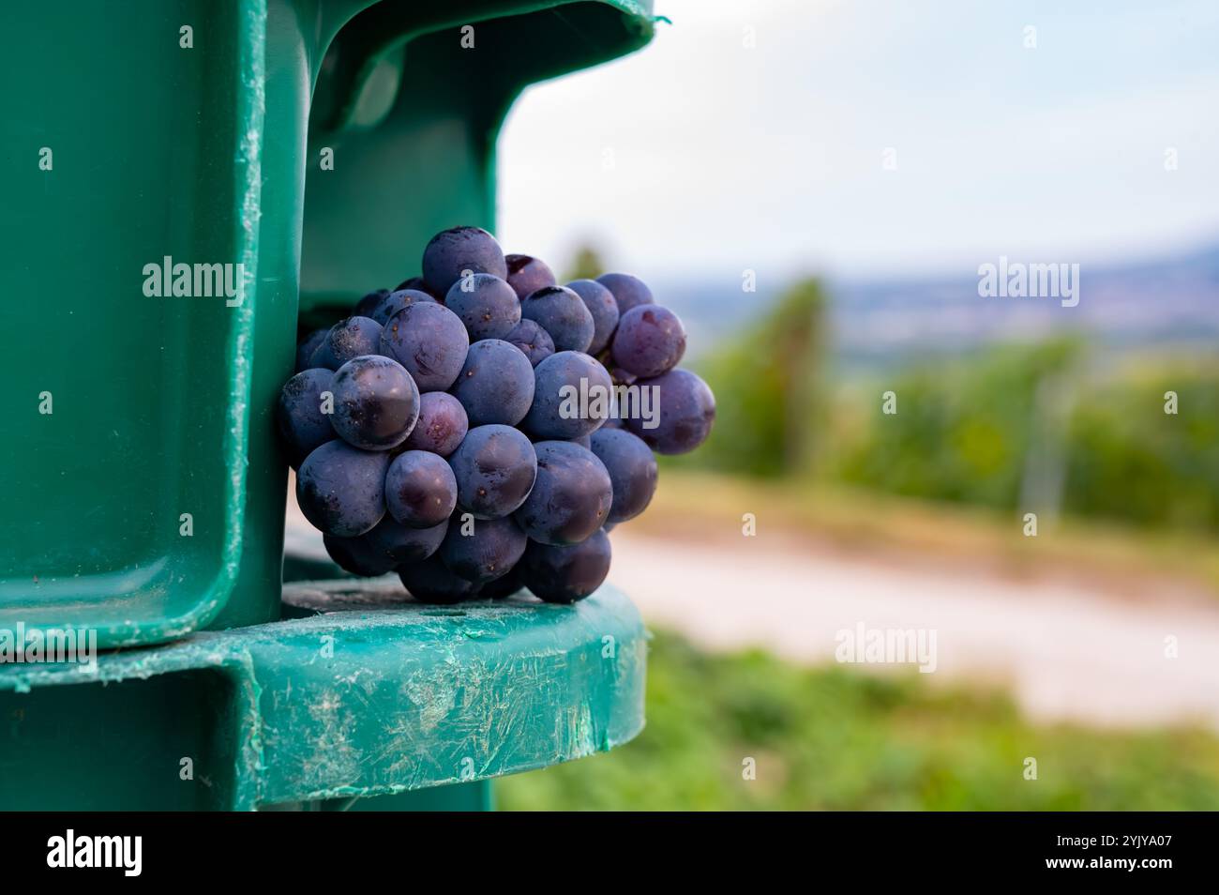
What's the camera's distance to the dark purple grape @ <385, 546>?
0.374m.
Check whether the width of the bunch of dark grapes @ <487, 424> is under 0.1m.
yes
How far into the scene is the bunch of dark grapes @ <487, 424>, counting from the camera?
0.375m from the camera.
